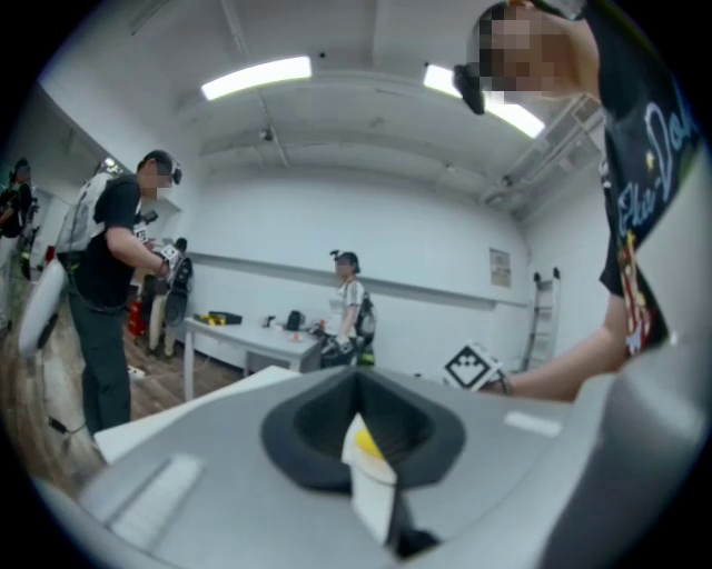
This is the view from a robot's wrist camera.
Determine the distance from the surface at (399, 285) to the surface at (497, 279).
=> ~1.47 metres
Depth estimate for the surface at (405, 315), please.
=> ~1.93 metres
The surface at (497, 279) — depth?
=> ~1.97 metres
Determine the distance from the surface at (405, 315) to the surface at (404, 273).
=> ~0.49 metres
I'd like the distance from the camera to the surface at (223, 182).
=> ~2.11 metres
